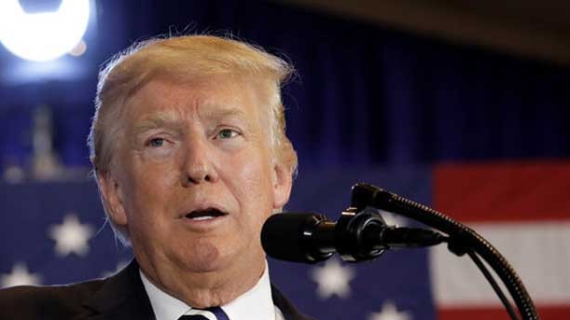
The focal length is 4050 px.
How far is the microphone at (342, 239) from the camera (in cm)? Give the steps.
Edge pixels: (262, 245), (447, 237)
True size across the line of sight ≈ 14.4 cm
Size in pixels = sqrt((447 - 262)^2 + (245 - 237)^2) = 185 px
Depth = focal length * true size / size in pixels = 4050 * 14.4 / 185 = 315.2 cm
